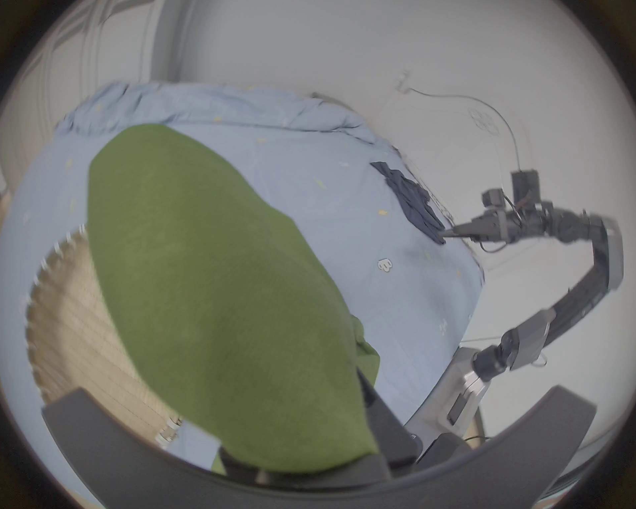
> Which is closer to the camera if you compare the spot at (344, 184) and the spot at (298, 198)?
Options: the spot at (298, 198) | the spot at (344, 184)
the spot at (298, 198)
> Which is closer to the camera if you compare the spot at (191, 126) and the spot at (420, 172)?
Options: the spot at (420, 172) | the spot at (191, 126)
the spot at (191, 126)
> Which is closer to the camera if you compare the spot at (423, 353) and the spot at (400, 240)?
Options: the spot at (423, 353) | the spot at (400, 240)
the spot at (423, 353)
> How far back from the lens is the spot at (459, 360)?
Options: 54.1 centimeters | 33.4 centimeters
33.4 centimeters
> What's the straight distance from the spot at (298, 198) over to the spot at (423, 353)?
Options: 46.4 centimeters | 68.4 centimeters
46.4 centimeters
